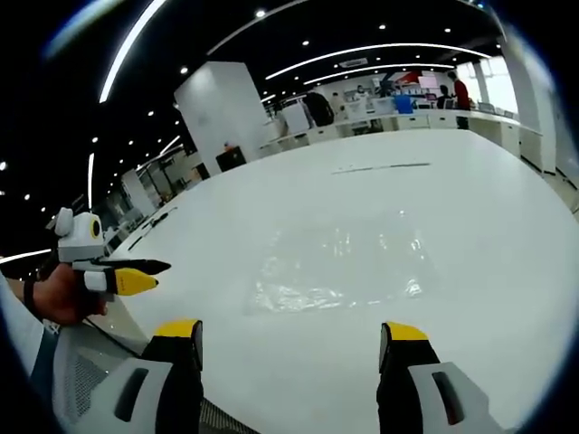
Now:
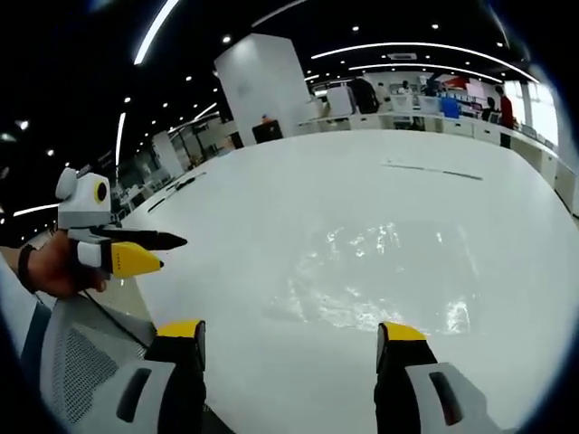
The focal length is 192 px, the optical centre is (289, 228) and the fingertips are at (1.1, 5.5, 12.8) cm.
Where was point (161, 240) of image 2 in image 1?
[149, 267]
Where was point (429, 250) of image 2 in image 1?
[383, 238]
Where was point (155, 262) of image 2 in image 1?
[152, 281]
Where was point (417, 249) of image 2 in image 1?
[372, 239]
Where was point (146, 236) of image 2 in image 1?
[136, 264]
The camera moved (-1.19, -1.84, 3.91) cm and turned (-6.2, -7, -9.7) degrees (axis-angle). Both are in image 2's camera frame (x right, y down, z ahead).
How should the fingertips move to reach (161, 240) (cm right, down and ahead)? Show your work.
Same point in image 1: (149, 267)
Lens distortion: too large to triangulate
Depth: about 22.3 cm
Right of the camera: about -17.7 cm
Down from the camera: about 1.7 cm
From the fingertips = (right, down, depth) - fingertips = (-17.7, 1.7, 22.3) - (1.1, 5.5, 12.8) = (-18.8, -3.8, 9.5) cm
If I closed now, would that point be between the fingertips? no
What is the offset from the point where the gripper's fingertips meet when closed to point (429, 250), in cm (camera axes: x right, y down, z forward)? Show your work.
Same point in image 1: (383, 238)
Lens distortion: too large to triangulate
Depth: about 19.7 cm
Right of the camera: about 17.8 cm
Down from the camera: about 2.7 cm
From the fingertips = (right, down, depth) - fingertips = (17.8, 2.7, 19.7) - (1.1, 5.5, 12.8) = (16.7, -2.8, 6.9) cm
If I closed now, would that point be between the fingertips? no
